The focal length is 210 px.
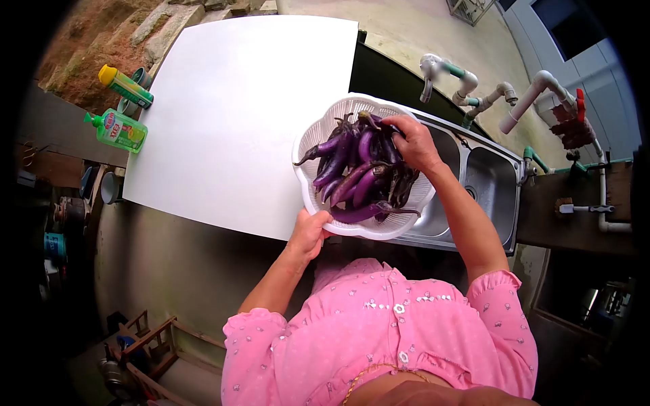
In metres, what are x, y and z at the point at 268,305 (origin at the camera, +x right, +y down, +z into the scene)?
(-0.104, 0.182, 0.309)

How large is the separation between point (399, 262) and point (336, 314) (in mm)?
939

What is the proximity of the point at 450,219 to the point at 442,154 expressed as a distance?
15.57 inches

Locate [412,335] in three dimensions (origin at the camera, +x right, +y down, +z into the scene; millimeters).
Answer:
(91, 150, 179)

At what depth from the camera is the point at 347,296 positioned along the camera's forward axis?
0.798 feet

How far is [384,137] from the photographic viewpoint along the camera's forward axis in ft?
1.317

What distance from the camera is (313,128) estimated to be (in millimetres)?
401

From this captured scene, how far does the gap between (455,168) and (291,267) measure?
600 mm

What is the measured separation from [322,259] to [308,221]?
0.669 meters

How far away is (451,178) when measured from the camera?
11.62 inches

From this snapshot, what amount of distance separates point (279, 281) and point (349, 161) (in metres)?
0.265

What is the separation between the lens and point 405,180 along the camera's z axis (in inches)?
14.55

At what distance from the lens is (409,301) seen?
0.732 ft

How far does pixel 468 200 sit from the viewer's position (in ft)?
0.914

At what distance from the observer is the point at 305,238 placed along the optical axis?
13.04 inches

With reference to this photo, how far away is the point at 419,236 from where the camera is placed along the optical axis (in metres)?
0.595

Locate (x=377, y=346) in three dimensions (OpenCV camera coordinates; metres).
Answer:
(0.051, 0.157, 0.175)
